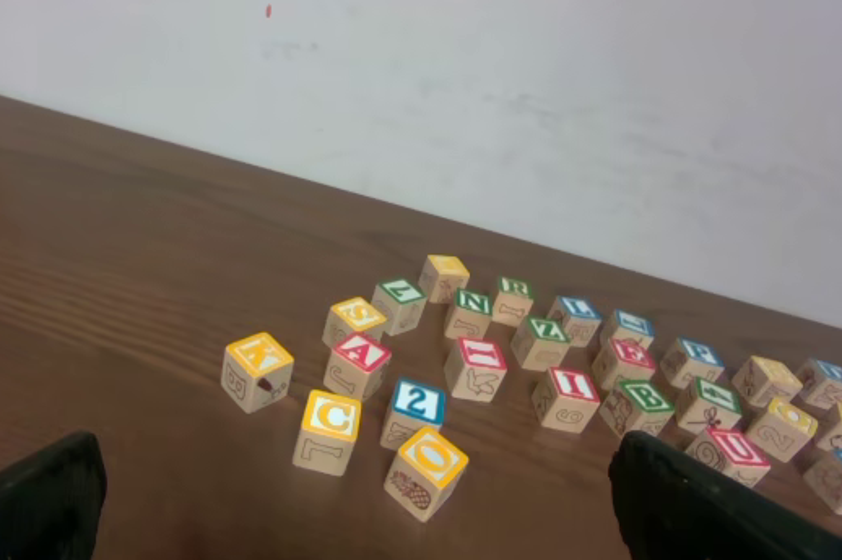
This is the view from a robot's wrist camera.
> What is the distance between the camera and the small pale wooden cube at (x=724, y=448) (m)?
0.334 m
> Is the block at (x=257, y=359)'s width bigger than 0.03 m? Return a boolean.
true
